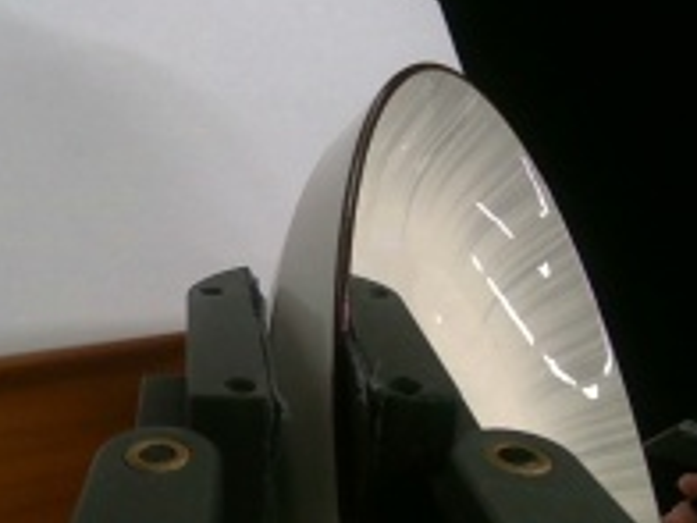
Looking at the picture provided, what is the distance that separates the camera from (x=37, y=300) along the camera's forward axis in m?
0.17

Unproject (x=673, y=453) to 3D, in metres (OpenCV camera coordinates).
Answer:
(0.165, 0.100, 0.426)

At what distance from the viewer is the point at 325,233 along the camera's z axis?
0.357 feet

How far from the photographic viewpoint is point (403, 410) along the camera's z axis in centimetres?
8.1

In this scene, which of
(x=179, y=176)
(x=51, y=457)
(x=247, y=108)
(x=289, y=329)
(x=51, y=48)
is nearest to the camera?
(x=289, y=329)

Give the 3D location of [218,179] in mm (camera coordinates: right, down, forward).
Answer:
(-44, -28, 261)

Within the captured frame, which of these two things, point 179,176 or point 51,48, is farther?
point 179,176

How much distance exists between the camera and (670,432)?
424 mm

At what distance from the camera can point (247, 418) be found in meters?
0.08

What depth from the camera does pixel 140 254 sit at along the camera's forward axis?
0.678 feet

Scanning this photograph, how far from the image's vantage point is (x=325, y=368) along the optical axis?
0.298ft

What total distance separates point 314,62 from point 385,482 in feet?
1.08

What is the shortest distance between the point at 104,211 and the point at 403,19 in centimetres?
38.5

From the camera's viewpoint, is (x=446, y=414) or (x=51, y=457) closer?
(x=446, y=414)

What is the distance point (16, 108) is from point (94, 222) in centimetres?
3.4

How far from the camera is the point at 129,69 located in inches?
9.22

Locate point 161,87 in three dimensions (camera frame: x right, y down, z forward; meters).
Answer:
(-0.061, -0.056, 0.248)

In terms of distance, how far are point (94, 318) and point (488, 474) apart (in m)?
0.13

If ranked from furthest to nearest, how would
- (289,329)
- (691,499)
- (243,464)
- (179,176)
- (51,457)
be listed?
(691,499) > (179,176) > (51,457) > (289,329) > (243,464)

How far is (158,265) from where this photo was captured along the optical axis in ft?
0.70

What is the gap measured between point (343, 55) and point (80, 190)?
256mm

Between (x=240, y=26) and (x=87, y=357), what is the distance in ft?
0.67

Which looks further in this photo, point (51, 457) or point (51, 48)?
point (51, 48)
